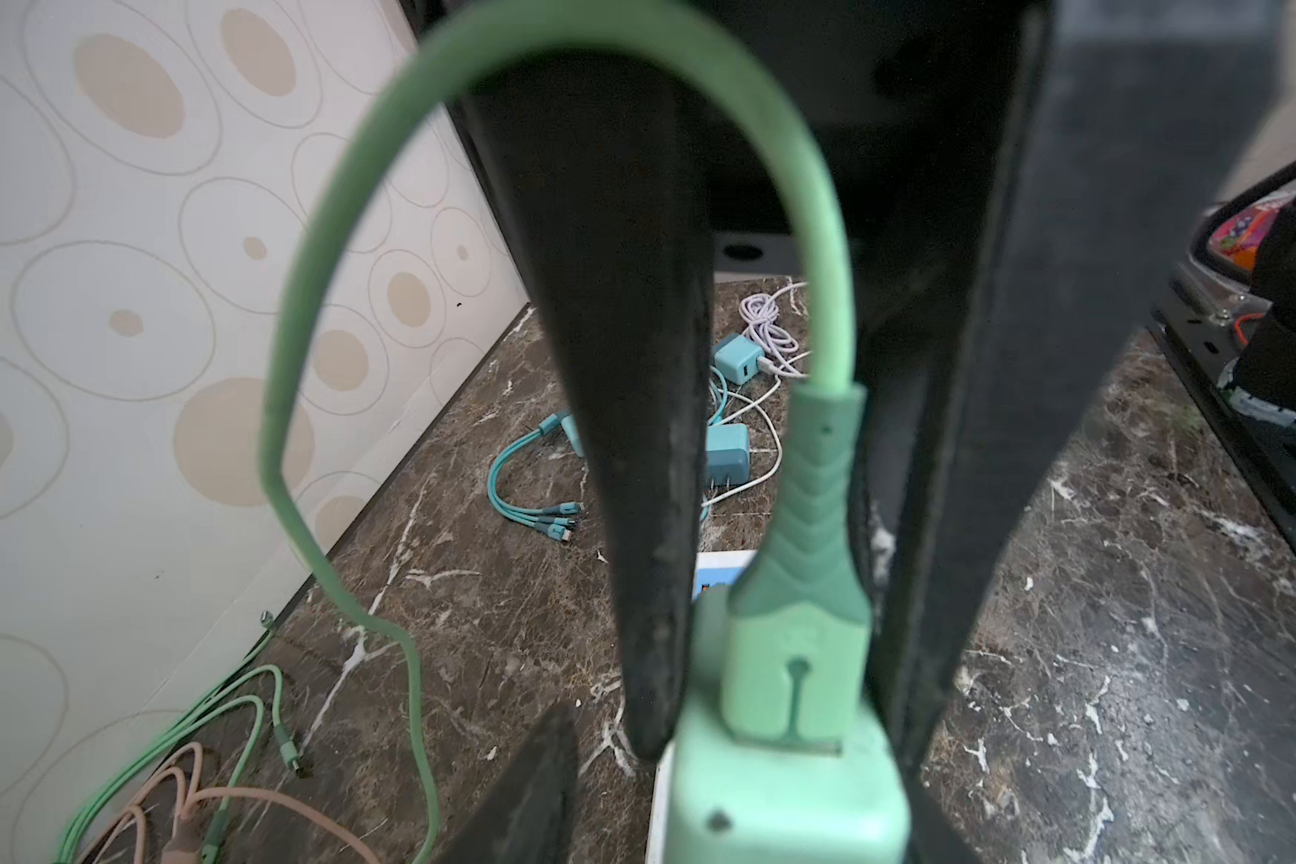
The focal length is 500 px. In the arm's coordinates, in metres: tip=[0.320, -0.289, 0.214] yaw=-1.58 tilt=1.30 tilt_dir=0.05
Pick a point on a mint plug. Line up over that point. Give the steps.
Mint plug: pixel (787, 816)
Spot straight below the gripper: (706, 725)
Offset right in the picture ≈ 0.017 m
Offset up in the picture ≈ -0.022 m
Picture right, in the arm's axes = (cos(yaw), sin(yaw)) = (cos(-1.58), sin(-1.58)) = (-0.009, -1.000)
Picture up, in the arm's axes = (-sin(yaw), cos(yaw)) = (1.000, -0.009)
Move = offset right × picture right + offset up × picture up = 0.017 × (-0.009, -1.000) + (-0.022) × (1.000, -0.009) = (-0.022, -0.017) m
New position = tip + move = (0.320, -0.289) + (-0.022, -0.017) = (0.298, -0.306) m
Length of the move = √((-0.022)² + (-0.017)²) = 0.028 m
Lined up to begin with (within 0.02 m)? 0.028 ≥ 0.02, so no
